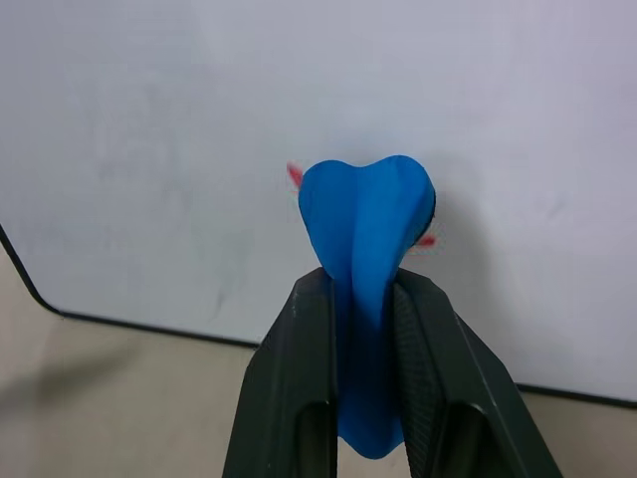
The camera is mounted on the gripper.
| the blue eraser seen at (x=366, y=224)–the spot at (x=116, y=345) distance | 0.144 m. |
| the blue eraser seen at (x=366, y=224) camera range | 0.091 m. |
| measured depth of the spot at (x=283, y=84) | 0.108 m. |
| camera-to-spot at (x=116, y=345) distance | 0.178 m. |
| closer to camera (the spot at (x=344, y=434) vs the spot at (x=158, y=149)) | The spot at (x=344, y=434). |
| depth to the spot at (x=485, y=143) | 0.105 m. |
| camera range to the spot at (x=323, y=62) | 0.103 m. |
